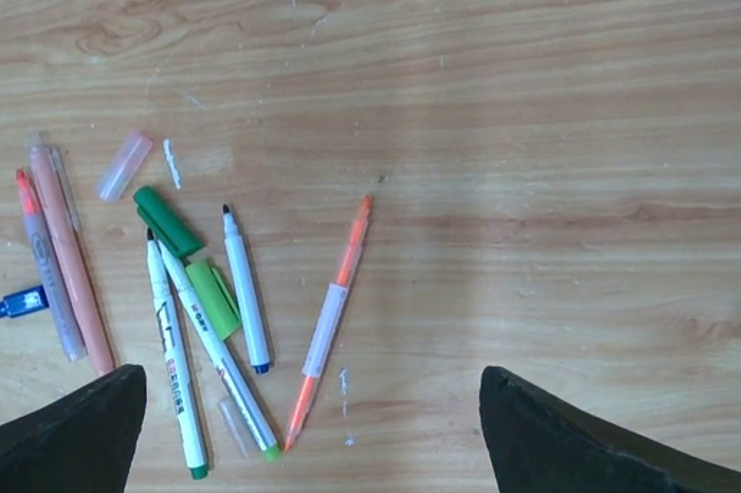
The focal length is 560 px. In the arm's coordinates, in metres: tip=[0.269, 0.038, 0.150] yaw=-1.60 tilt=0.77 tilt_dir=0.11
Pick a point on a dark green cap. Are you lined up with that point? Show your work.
Dark green cap: pixel (170, 229)
Going straight down, the gripper lands at: (337, 315)
Error right in the picture ≈ -0.084 m
Error up in the picture ≈ 0.042 m
Picture right, in the arm's axes = (cos(yaw), sin(yaw)) = (cos(-1.60), sin(-1.60)) = (-0.029, -1.000)
Picture up, in the arm's axes = (-sin(yaw), cos(yaw)) = (1.000, -0.029)
Move = error right × picture right + error up × picture up = -0.084 × (-0.029, -1.000) + 0.042 × (1.000, -0.029) = (0.044, 0.083) m
New position = tip + move = (0.269, 0.038) + (0.044, 0.083) = (0.313, 0.121) m
Length of the move = √(0.044² + 0.083²) = 0.094 m
Lined up (within 0.02 m)? 0.094 ≥ 0.02, so no
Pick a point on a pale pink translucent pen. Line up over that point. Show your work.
Pale pink translucent pen: pixel (39, 153)
Going straight down, the gripper lands at: (337, 315)
Error right in the picture ≈ -0.158 m
Error up in the picture ≈ 0.082 m
Picture right, in the arm's axes = (cos(yaw), sin(yaw)) = (cos(-1.60), sin(-1.60)) = (-0.029, -1.000)
Picture up, in the arm's axes = (-sin(yaw), cos(yaw)) = (1.000, -0.029)
Move = error right × picture right + error up × picture up = -0.158 × (-0.029, -1.000) + 0.082 × (1.000, -0.029) = (0.087, 0.156) m
New position = tip + move = (0.269, 0.038) + (0.087, 0.156) = (0.356, 0.194) m
Length of the move = √(0.087² + 0.156²) = 0.179 m
Lined up before the move (within 0.02 m)? 0.179 ≥ 0.02, so no
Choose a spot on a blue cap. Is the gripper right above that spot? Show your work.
Blue cap: pixel (26, 301)
Going straight down, the gripper lands at: (337, 315)
Error right in the picture ≈ -0.166 m
Error up in the picture ≈ 0.004 m
Picture right, in the arm's axes = (cos(yaw), sin(yaw)) = (cos(-1.60), sin(-1.60)) = (-0.029, -1.000)
Picture up, in the arm's axes = (-sin(yaw), cos(yaw)) = (1.000, -0.029)
Move = error right × picture right + error up × picture up = -0.166 × (-0.029, -1.000) + 0.004 × (1.000, -0.029) = (0.009, 0.166) m
New position = tip + move = (0.269, 0.038) + (0.009, 0.166) = (0.278, 0.204) m
Length of the move = √(0.009² + 0.166²) = 0.166 m
Lined up (within 0.02 m)? 0.166 ≥ 0.02, so no
